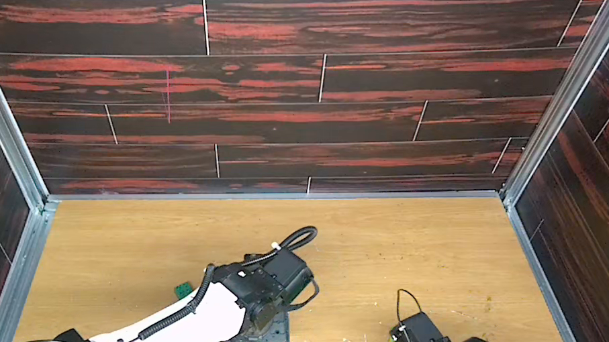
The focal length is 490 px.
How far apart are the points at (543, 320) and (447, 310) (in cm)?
19.6
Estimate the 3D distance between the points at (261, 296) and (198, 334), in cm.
9.5
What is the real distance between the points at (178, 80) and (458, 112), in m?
0.60
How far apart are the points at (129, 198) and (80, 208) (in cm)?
12.2
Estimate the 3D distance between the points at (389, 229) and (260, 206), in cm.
31.3
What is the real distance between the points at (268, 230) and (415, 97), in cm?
43.0
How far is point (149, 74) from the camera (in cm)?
98.2
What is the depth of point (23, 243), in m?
1.20
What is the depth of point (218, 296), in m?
0.58
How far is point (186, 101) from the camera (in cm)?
103.0
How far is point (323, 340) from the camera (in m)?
0.98
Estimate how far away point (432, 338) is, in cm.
71.3
